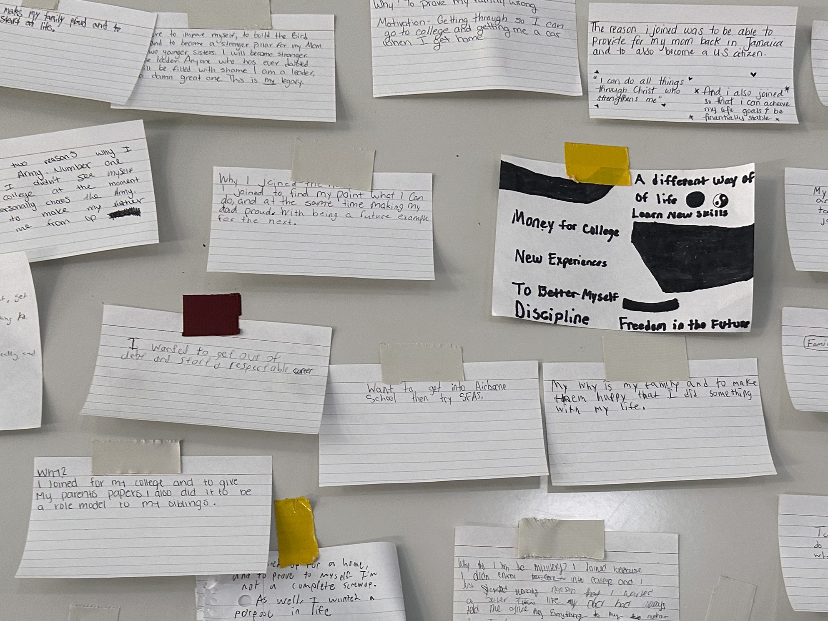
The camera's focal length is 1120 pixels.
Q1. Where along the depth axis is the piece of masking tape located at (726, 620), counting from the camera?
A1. Approximately 57.2 centimeters.

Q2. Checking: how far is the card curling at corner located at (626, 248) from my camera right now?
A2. Approximately 58.5 centimeters.

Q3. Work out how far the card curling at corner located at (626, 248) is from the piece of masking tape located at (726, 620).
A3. Approximately 19.8 centimeters.

